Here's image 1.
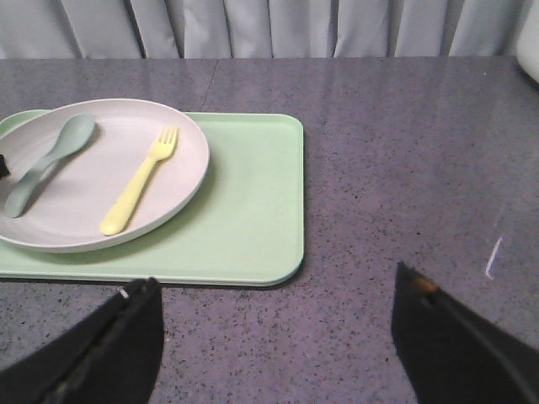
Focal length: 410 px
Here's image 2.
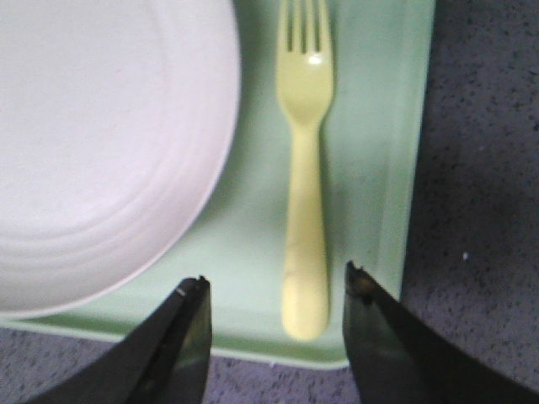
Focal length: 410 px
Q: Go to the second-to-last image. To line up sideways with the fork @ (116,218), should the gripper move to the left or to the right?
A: left
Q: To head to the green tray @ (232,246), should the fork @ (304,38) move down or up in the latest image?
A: down
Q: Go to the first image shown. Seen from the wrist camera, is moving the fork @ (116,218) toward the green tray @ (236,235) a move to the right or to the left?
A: right
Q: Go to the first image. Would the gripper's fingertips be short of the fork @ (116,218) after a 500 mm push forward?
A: no
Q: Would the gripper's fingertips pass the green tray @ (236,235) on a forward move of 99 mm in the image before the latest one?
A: no
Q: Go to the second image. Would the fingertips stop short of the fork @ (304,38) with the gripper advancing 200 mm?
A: no
